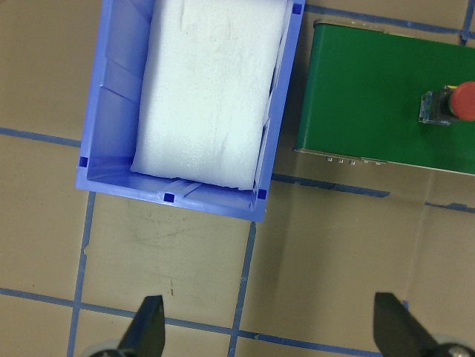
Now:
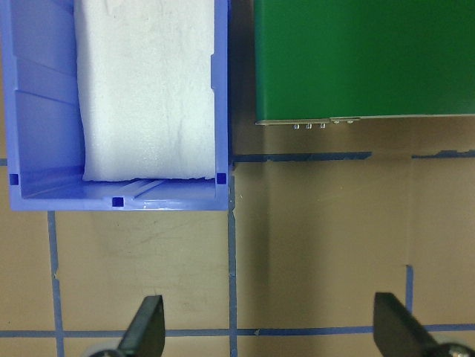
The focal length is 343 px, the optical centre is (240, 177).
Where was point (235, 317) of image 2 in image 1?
[239, 319]
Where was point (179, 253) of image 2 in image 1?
[200, 251]
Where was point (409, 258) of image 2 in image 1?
[407, 294]
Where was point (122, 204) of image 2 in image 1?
[172, 201]
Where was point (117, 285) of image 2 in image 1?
[138, 270]
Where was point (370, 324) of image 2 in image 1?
[362, 347]
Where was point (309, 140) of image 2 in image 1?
[336, 172]
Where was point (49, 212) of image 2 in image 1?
[93, 193]
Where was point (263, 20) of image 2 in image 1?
[319, 62]
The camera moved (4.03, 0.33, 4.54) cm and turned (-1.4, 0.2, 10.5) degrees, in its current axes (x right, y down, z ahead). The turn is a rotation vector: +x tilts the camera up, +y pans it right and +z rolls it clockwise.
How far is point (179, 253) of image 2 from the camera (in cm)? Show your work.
Match in image 1: (200, 251)
Lens distortion: small
Corrected for the turn = (200, 251) rotated by (1.4, -0.2, -10.5) degrees = (212, 248)
Parallax in x = 212 - 179 = 33 px
Pixels from centre = 212 - 240 = -28 px
Depth = (focal length × move right - pixels from centre × move ahead) / parallax = (343 × 4.03 - (-28) × 4.54) / 33 = (1382.29 - (-127.12)) / 33 = 1509.41 / 33 = 45.7 cm
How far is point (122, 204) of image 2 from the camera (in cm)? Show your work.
Match in image 1: (172, 201)
Lens distortion: small
Corrected for the turn = (172, 201) rotated by (1.4, -0.2, -10.5) degrees = (176, 205)
Parallax in x = 176 - 122 = 54 px
Pixels from centre = 176 - 240 = -64 px
Depth = (focal length × move right - pixels from centre × move ahead) / parallax = (343 × 4.03 - (-64) × 4.54) / 54 = (1382.29 - (-290.56)) / 54 = 1672.85 / 54 = 31.0 cm
